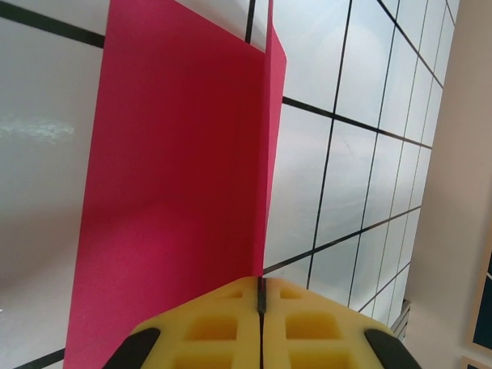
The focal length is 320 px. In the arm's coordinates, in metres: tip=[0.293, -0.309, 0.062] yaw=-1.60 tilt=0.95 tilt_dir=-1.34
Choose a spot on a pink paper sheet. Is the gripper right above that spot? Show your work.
Pink paper sheet: pixel (186, 124)
Spot straight below the gripper: (155, 245)
Gap right in the image ≈ 0.019 m
Gap up in the image ≈ 0.046 m
Image right, in the arm's axes = (cos(yaw), sin(yaw)) = (cos(-1.60), sin(-1.60)) = (-0.029, -1.000)
Image up, in the arm's axes = (-sin(yaw), cos(yaw)) = (1.000, -0.029)
Move = gap right × image right + gap up × image up = 0.019 × (-0.029, -1.000) + 0.046 × (1.000, -0.029) = (0.045, -0.020) m
Target = tip + move = (0.293, -0.309) + (0.045, -0.020) = (0.338, -0.329) m
Distance to move = √(0.045² + (-0.020)²) = 0.049 m
Lined up (within 0.02 m)? 0.049 ≥ 0.02, so no
